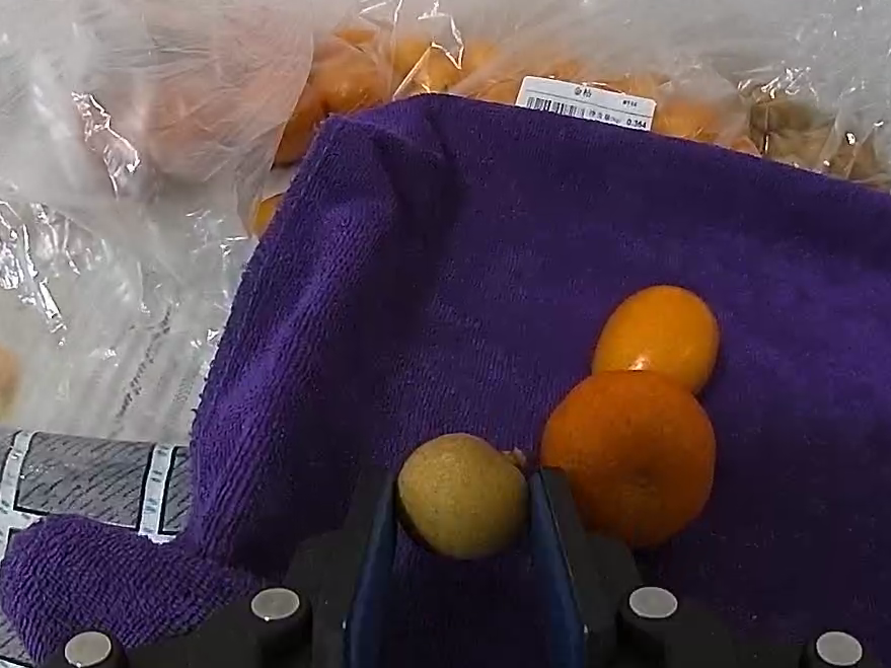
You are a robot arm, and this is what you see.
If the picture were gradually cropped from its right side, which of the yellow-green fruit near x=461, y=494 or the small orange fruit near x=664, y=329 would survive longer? the yellow-green fruit
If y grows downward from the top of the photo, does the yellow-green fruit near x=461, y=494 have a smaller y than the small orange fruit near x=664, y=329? no
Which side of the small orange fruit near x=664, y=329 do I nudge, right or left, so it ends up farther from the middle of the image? left
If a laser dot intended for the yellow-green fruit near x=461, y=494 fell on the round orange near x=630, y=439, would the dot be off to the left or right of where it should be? right
